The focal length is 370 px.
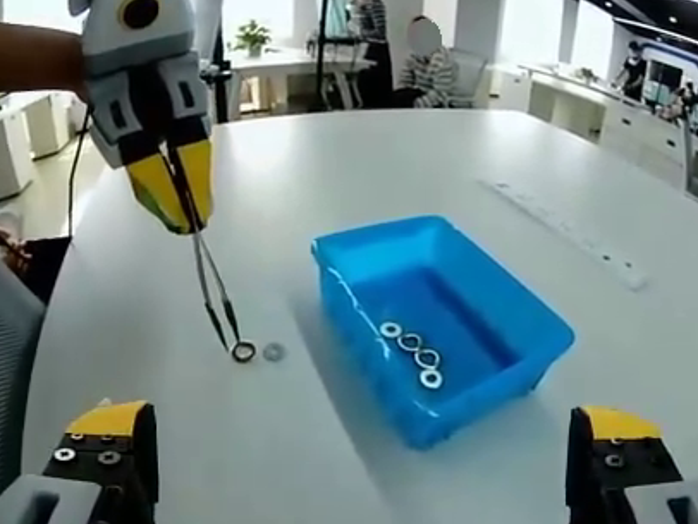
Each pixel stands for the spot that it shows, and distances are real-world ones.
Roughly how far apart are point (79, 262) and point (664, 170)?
8.933 ft

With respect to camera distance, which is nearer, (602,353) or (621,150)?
(602,353)

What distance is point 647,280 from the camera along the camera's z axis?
0.325 m

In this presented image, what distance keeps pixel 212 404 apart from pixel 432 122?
0.776 m

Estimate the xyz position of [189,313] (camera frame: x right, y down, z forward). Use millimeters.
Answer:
(-131, 43, 277)

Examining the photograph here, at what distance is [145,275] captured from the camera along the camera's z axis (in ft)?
1.023

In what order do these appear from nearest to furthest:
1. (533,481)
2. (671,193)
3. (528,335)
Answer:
(533,481) < (528,335) < (671,193)

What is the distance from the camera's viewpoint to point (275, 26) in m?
3.339

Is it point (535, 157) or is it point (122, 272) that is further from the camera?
point (535, 157)

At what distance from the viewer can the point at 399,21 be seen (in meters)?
3.661

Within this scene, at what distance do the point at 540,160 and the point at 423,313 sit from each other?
1.759 ft

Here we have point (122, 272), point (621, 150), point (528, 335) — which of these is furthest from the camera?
point (621, 150)

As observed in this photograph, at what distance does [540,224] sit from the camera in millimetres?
422

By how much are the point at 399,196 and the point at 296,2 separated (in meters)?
4.029

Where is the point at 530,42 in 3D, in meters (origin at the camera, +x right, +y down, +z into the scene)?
(2.598, -3.180, 4.074)

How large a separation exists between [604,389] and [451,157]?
0.479 metres

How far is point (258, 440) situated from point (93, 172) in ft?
10.309

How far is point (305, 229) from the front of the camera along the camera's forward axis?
388 mm

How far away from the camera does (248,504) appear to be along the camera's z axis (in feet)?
0.523

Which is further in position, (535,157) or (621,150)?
(621,150)

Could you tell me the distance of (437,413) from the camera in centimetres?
16.0

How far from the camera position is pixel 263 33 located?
2.651 metres

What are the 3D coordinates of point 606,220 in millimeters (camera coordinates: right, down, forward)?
(383, -59, 442)
